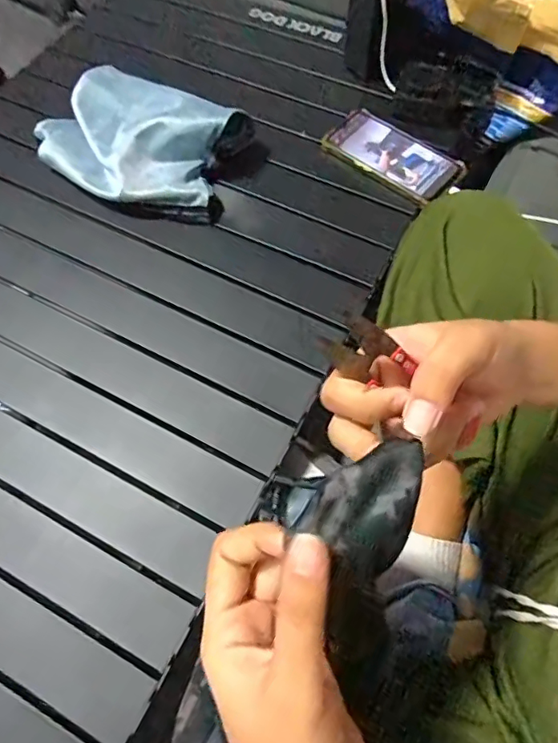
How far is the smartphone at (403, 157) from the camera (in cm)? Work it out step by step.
Edge pixels: (336, 127), (447, 188)
Real size across the view ~ 15.6 cm
Size in the image = sqrt((447 - 336)**2 + (188 - 127)**2) = 127 px
Focal length ~ 510 px
Distance from the camera = focal length * real size / size in the image = 510 * 15.6 / 127 = 62.6 cm
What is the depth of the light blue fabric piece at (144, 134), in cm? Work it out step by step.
Edge pixels: (33, 132), (215, 194)
Real size across the view ~ 22.9 cm
Size in the image = sqrt((215 - 33)**2 + (194 - 132)**2) = 192 px
Distance from the camera = focal length * real size / size in the image = 510 * 22.9 / 192 = 60.8 cm
